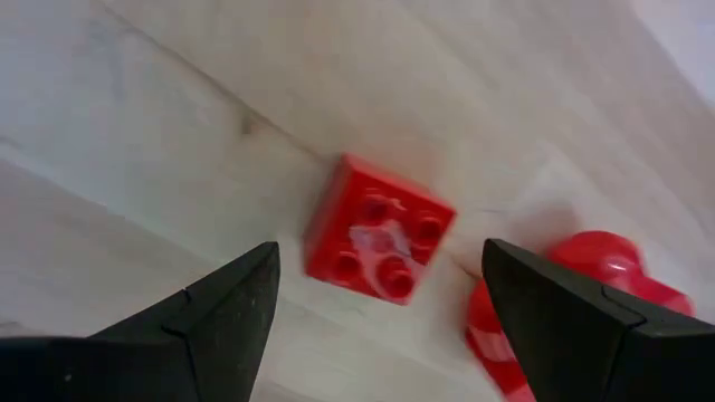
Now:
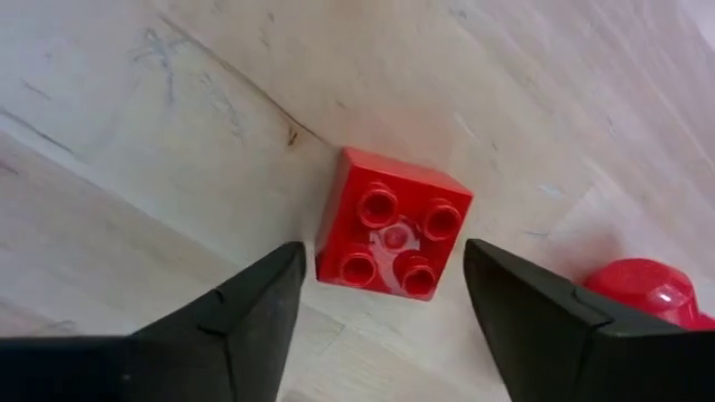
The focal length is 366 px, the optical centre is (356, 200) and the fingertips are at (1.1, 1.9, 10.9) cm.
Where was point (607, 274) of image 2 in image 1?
[564, 246]
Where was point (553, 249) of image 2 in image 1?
[511, 225]
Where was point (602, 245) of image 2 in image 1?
[559, 220]
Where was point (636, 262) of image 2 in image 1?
[591, 235]
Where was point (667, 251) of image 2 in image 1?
[615, 222]
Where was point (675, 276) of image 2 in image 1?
[627, 246]
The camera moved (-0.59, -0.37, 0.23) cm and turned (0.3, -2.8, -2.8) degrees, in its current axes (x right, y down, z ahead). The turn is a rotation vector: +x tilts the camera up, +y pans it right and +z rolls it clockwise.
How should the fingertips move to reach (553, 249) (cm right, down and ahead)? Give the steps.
In image 1: (511, 225)
Lens distortion: small
Without the rotation = (511, 225) rotated by (-0.3, 2.8, 2.8) degrees = (531, 236)
Disparity in x = 531 - 553 = -22 px
Pixels from centre = 531 - 356 = 175 px
Depth = (focal length * move right - pixels from centre * move ahead) / disparity = (366 * (-0.59) - 175 * 0.23) / (-22) = (-215.94 - 40.25) / (-22) = -256.19 / (-22) = 11.6 cm
Right of the camera = (x - centre x) * depth / focal length = (553 - 356) * 11.6 / 366 = 6.2 cm
Down from the camera = (y - centre y) * depth / focal length = (249 - 200) * 11.6 / 366 = 1.6 cm
From the fingertips = (right, down, depth) - fingertips = (6.2, 1.6, 11.6) - (1.1, 1.9, 10.9) = (5.1, -0.3, 0.7) cm
Between the fingers? no
